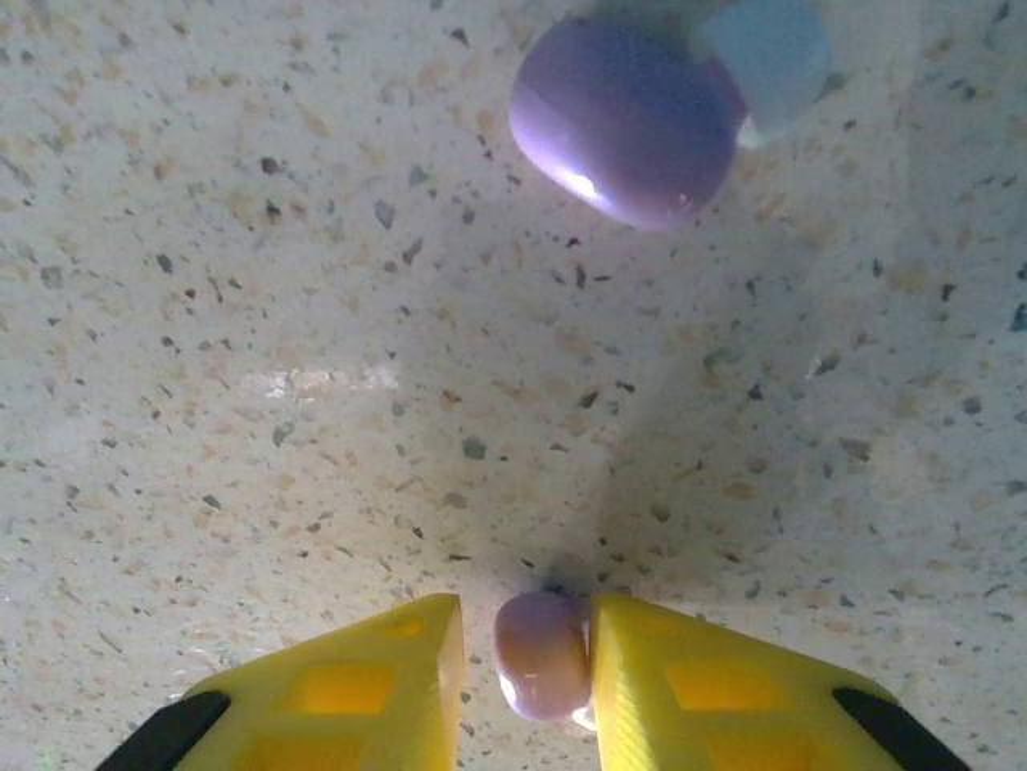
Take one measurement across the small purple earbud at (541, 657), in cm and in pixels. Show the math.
Physical size ≈ 1.9 cm
Endpoints: (537, 590), (546, 719)
Size in the image = √((546 − 537)² + (719 − 590)²) = 129 px
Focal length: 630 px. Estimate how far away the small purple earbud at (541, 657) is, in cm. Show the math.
Distance from the camera = focal length × physical size / size in the image = 630 × 1.9 / 129 = 9.3 cm
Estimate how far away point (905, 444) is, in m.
0.08
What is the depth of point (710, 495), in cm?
8.6
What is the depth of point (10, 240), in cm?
8.2
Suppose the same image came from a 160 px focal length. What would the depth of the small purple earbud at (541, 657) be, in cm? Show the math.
Distance from the camera = focal length × physical size / size in the image = 160 × 1.9 / 129 = 2.4 cm
